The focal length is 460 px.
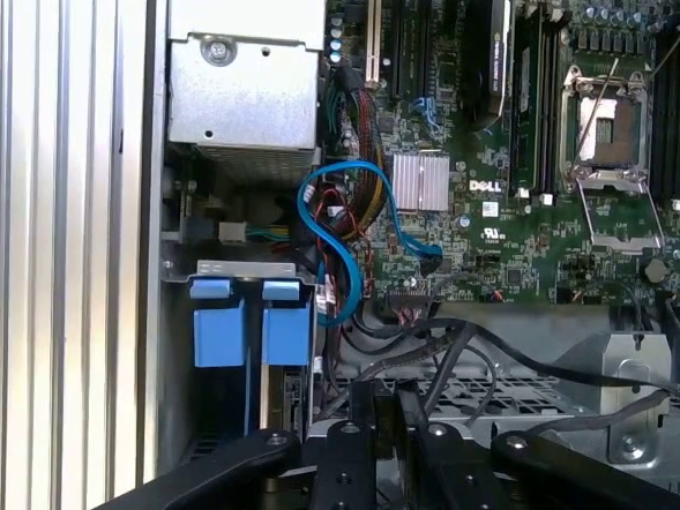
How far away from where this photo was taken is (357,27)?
34.2cm

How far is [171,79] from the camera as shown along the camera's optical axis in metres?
0.19

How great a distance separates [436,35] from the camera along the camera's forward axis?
35.4 cm

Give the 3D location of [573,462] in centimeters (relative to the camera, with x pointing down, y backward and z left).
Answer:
(4.2, -9.1, -4.7)

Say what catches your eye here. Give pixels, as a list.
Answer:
- blue data cable (335, 242)

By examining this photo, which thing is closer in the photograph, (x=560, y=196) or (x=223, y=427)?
(x=223, y=427)

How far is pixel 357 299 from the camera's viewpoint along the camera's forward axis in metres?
0.25

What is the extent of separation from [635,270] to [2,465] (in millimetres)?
523

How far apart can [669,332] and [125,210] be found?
1.492ft

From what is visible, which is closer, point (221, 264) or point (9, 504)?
point (221, 264)

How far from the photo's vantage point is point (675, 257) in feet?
1.25

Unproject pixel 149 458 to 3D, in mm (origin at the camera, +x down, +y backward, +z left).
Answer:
(88, -195, 82)

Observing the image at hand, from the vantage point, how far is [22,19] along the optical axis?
1.107ft

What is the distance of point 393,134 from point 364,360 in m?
0.17

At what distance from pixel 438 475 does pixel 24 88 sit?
1.289ft

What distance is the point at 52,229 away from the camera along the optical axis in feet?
1.12

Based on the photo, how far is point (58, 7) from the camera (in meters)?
0.34

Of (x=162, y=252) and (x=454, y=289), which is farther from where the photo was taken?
(x=454, y=289)
